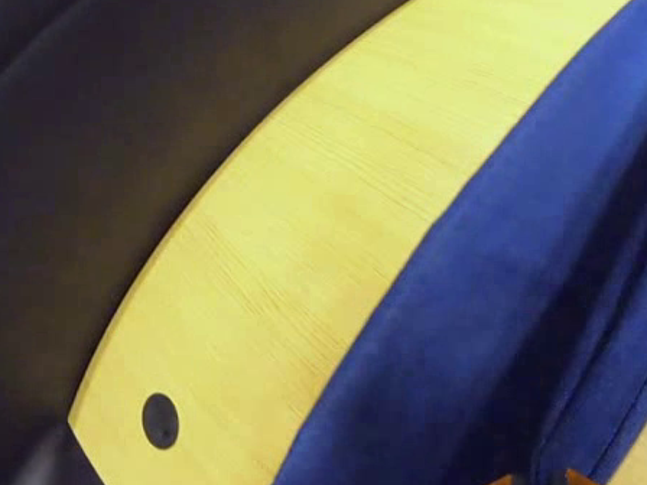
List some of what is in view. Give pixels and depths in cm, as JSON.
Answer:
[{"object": "round yellow table", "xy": [295, 186], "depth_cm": 40.9}]

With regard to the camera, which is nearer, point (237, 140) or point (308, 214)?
point (308, 214)

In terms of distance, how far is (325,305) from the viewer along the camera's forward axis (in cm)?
34.0

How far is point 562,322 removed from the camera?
0.240 m

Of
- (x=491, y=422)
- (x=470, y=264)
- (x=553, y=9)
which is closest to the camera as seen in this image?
(x=491, y=422)

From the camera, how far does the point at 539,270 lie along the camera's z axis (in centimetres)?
25.9

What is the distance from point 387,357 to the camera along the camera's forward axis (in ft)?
0.958

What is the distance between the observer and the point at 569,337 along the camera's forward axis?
234 mm

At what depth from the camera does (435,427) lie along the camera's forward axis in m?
0.258

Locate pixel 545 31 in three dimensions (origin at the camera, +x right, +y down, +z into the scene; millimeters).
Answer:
(187, -240, 369)

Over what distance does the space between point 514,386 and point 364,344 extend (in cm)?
10.5

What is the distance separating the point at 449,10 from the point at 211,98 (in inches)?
10.63

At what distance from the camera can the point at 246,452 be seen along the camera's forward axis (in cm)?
32.5

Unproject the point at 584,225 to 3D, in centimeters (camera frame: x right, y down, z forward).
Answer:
(16.1, -1.4, 25.6)

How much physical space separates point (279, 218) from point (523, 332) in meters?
0.232

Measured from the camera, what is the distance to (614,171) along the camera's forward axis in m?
0.261

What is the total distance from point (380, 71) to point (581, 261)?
29.7 centimetres

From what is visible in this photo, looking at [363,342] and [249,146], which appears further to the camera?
[249,146]
